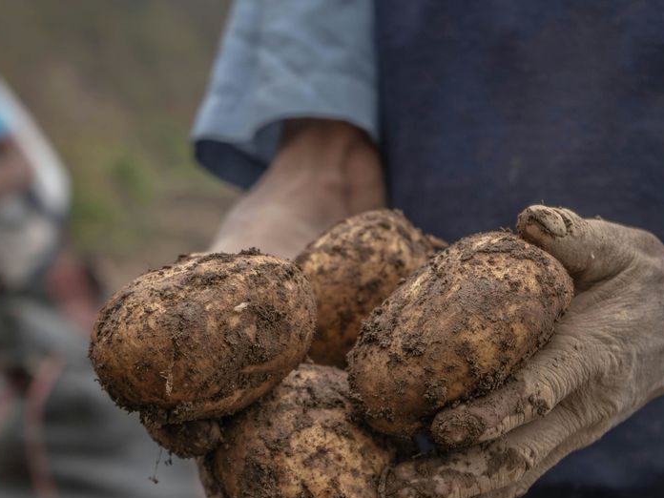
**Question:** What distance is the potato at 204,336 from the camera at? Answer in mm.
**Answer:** It's 605 millimetres away.

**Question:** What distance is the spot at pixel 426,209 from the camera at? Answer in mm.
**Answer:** It's 767 millimetres away.

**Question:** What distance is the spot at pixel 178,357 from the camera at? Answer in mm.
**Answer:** It's 600 millimetres away.

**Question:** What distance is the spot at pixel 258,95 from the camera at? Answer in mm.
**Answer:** It's 792 millimetres away.

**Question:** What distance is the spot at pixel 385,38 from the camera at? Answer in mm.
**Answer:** It's 776 millimetres away.

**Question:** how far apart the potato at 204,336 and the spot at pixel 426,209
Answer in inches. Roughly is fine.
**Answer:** It comes to 8 inches.

